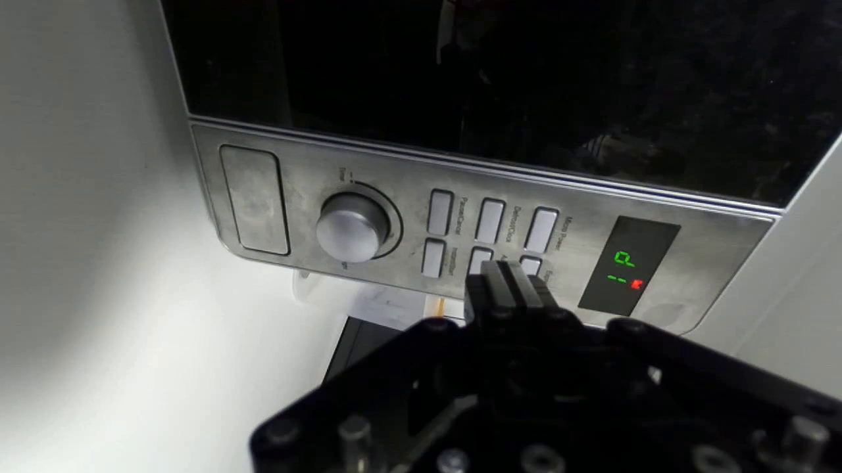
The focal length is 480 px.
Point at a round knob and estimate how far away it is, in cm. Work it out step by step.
Location: (352, 225)
Endpoints: (336, 259), (366, 197)
Apparent span = √((366 - 336)² + (259 - 197)²) = 69 px
Real span ≈ 3.2 cm
Distance from the camera = focal length × real span / apparent span = 480 × 3.2 / 69 = 22.3 cm
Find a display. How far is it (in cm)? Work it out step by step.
Location: (641, 238)
Endpoints: (601, 252), (651, 276)
Apparent span = √((651 - 601)² + (276 - 252)²) = 55 px
Real span ≈ 2.4 cm
Distance from the camera = focal length × real span / apparent span = 480 × 2.4 / 55 = 20.9 cm
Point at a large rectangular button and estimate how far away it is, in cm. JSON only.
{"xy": [252, 173], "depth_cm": 21.3}
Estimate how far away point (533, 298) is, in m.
0.141
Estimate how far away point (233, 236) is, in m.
0.241
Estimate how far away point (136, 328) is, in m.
0.219
